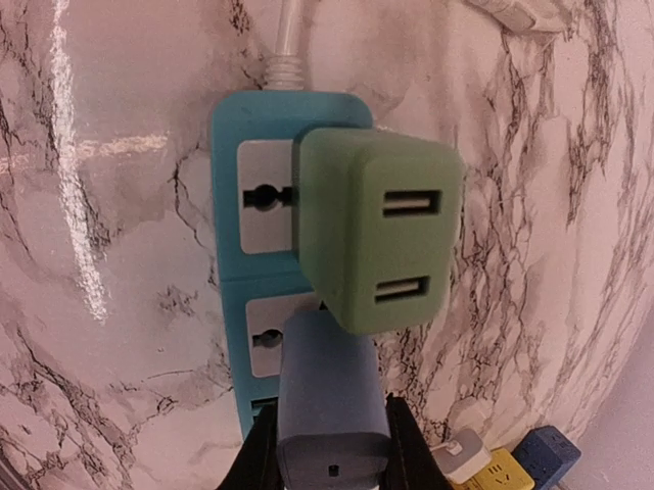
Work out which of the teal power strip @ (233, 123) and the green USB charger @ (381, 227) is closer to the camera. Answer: green USB charger
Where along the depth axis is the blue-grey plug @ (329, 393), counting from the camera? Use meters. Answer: 0.081
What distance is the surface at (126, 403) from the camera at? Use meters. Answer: 0.144
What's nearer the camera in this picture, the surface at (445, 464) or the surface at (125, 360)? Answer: surface at (125, 360)
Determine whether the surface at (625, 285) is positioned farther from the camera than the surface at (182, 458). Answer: Yes
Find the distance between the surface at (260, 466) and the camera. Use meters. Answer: 0.068
